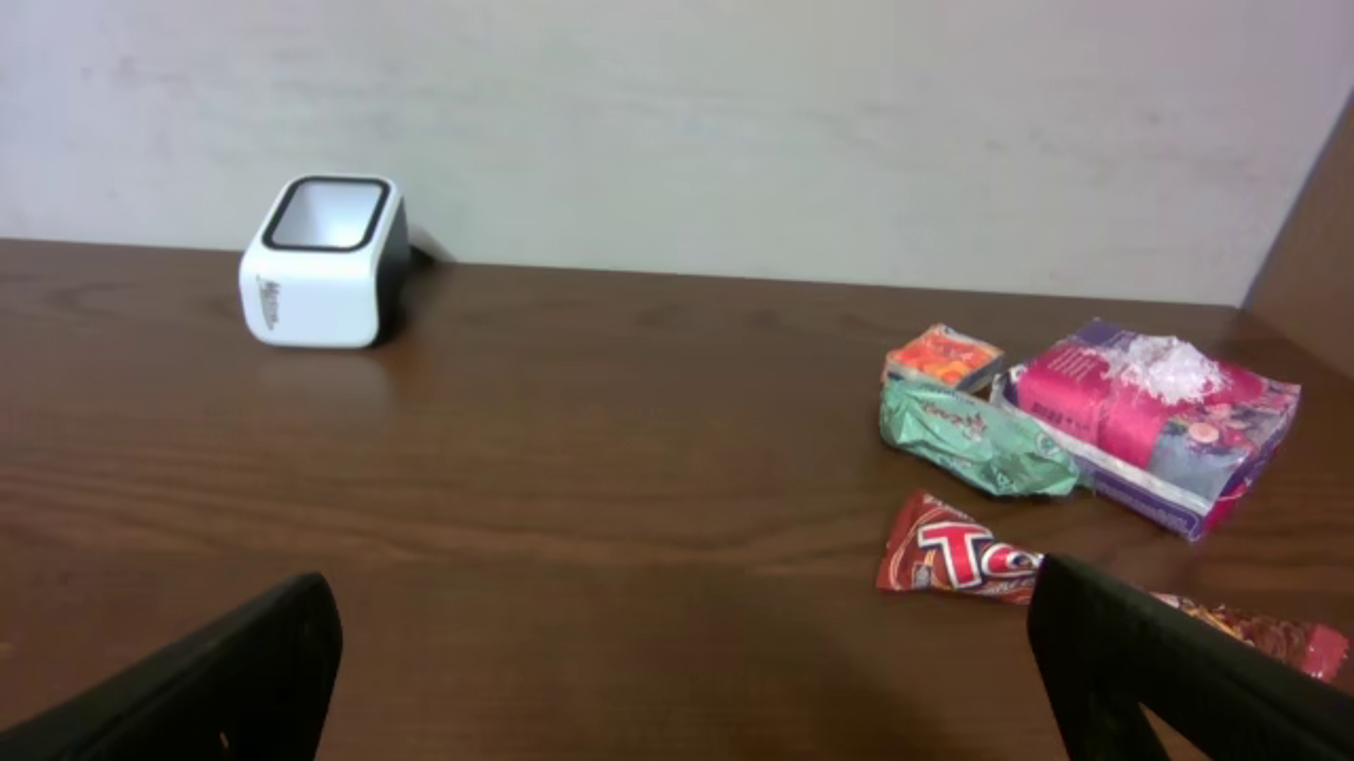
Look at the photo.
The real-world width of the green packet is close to 0.045 m.
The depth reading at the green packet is 0.380 m.
